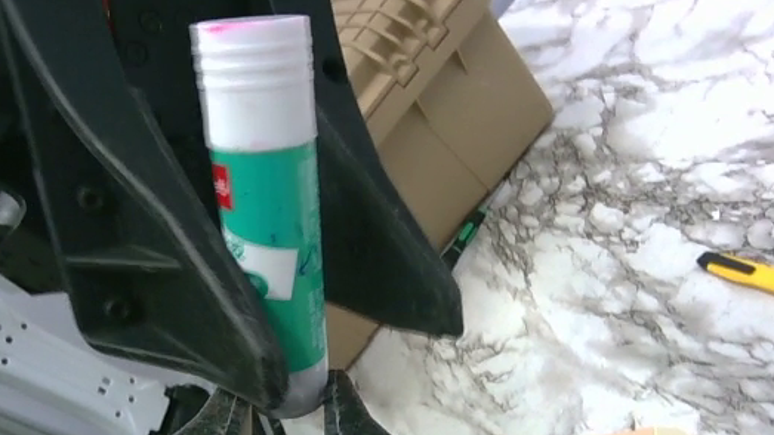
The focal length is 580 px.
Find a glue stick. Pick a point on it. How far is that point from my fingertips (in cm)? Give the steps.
Where the fingertips would meet: pixel (296, 380), depth: about 14.9 cm
Glue stick: pixel (250, 59), depth: about 9.7 cm
Forward = object depth - fingertip depth = 9.7 - 14.9 = -5.2 cm
Right of the fingertips: about -0.6 cm
Down from the fingertips: about -6.1 cm
Straight-line distance = sqrt(forward^2 + right^2 + down^2) = sqrt((-5.2)^2 + (-0.6)^2 + (-6.1)^2) = 8.0 cm
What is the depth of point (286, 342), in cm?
11.9
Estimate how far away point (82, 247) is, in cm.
14.8
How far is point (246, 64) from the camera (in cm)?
9.8
